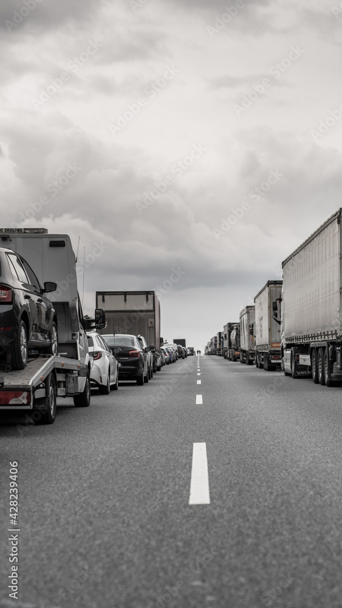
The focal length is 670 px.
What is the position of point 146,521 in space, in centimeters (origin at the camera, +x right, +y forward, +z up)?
(-16, 435, -141)

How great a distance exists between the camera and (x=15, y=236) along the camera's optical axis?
37.4 feet

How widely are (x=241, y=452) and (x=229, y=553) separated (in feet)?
11.2

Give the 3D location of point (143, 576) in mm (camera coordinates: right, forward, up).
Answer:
(-135, 3316, -1347)

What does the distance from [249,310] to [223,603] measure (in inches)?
1511

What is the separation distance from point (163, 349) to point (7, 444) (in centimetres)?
3421

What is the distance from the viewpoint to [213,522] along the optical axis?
429 centimetres

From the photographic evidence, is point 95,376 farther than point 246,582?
Yes

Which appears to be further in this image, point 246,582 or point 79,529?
point 79,529

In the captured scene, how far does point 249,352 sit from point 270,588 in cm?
3883

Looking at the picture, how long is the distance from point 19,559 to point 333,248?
14134 millimetres

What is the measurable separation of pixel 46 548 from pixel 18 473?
2310 millimetres

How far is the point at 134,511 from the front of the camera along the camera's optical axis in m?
4.61

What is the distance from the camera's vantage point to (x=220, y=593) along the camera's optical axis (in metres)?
3.11

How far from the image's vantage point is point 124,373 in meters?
19.3

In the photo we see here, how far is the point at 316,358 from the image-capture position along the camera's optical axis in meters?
19.7

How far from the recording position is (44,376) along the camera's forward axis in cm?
883

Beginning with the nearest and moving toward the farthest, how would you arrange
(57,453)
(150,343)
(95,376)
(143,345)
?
(57,453)
(95,376)
(143,345)
(150,343)

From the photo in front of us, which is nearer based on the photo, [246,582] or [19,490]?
[246,582]

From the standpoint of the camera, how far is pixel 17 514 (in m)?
4.62

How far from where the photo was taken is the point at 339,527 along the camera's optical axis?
411 centimetres

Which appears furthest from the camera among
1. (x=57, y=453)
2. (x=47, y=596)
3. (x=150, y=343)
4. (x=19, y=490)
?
(x=150, y=343)

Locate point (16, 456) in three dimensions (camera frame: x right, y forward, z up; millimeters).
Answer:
(-1600, 6930, -1578)
